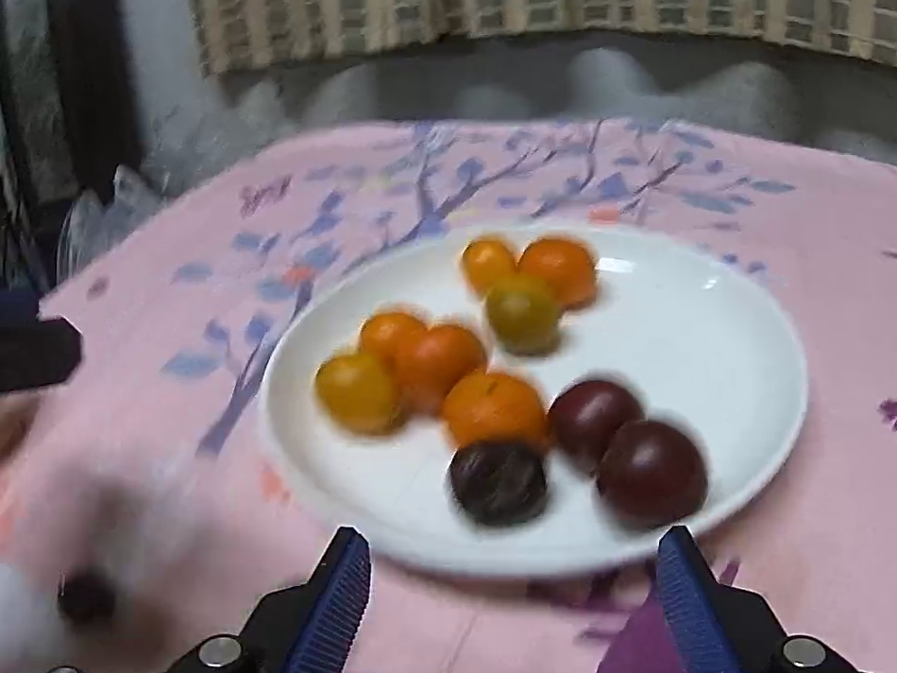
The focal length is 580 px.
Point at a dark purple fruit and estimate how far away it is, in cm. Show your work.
Location: (651, 473)
Opposite edges: (599, 492), (701, 455)
Size in the image = √((701 - 599)² + (492 - 455)²) = 109 px
Actual size ≈ 3.7 cm
Depth = focal length · actual size / size in the image = 580 · 3.7 / 109 = 19.7 cm
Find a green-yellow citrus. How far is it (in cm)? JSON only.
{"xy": [524, 312], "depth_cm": 29.0}
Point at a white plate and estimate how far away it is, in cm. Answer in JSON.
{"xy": [702, 334], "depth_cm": 29.4}
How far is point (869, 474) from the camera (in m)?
0.221
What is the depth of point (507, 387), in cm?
23.0
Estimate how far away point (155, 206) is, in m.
1.053
